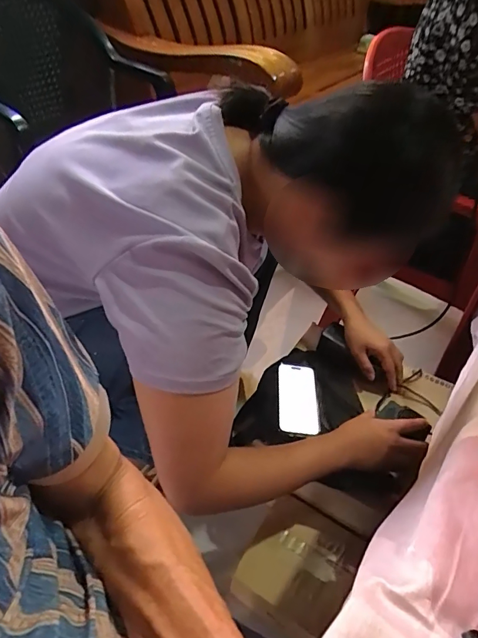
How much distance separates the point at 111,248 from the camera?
480 millimetres

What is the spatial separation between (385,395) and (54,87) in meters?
1.204

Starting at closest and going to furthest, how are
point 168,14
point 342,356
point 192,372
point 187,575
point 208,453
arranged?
1. point 187,575
2. point 192,372
3. point 208,453
4. point 342,356
5. point 168,14

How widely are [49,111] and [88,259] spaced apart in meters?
0.993

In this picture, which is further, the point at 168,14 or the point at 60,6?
the point at 168,14

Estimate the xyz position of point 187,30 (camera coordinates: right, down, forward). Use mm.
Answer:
(-150, -833, 1253)

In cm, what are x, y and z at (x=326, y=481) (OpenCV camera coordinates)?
(13.8, 25.6, 68.4)

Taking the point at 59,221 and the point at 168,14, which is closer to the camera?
the point at 59,221

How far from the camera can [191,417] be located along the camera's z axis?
494 millimetres

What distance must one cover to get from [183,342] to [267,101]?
1.003ft

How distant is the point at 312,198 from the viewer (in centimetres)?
48.6

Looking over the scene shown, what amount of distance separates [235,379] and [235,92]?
35.6cm

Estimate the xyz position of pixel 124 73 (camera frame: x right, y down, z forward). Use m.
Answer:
(-0.301, -0.643, 1.137)

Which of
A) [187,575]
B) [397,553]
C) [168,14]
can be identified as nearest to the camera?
[187,575]

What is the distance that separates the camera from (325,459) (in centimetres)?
61.0

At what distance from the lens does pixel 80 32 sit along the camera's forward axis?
1.147 meters

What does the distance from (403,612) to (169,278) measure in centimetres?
34.1

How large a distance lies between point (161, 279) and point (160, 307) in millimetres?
29

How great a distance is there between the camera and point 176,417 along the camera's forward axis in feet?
1.623

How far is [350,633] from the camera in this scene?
0.280 metres

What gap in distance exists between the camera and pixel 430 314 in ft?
4.418

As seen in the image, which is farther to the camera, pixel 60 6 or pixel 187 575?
pixel 60 6

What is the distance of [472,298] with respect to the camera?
86.9 cm
